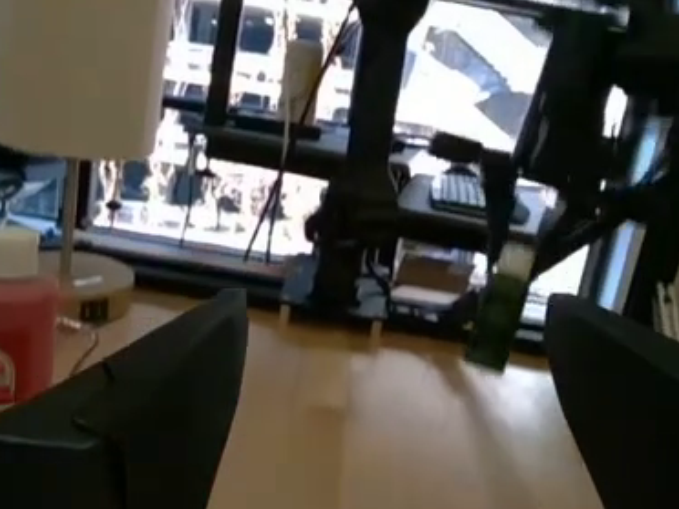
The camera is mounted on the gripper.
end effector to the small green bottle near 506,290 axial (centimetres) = 33.1
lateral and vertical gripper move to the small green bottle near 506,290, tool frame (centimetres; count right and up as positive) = 12.3, -16.6
